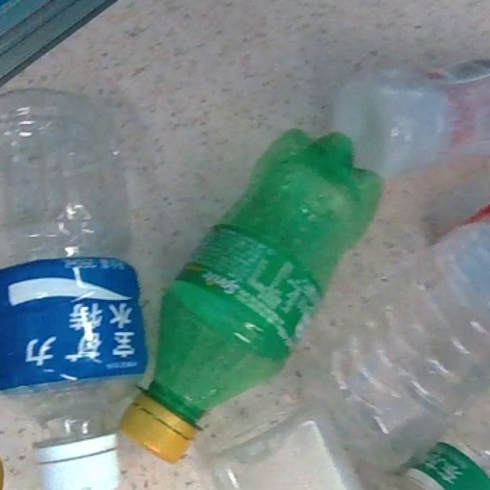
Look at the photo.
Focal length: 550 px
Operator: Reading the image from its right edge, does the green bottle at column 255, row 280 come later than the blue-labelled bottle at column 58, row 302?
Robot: no
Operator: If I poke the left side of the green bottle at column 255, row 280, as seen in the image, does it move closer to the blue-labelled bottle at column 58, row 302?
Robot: no
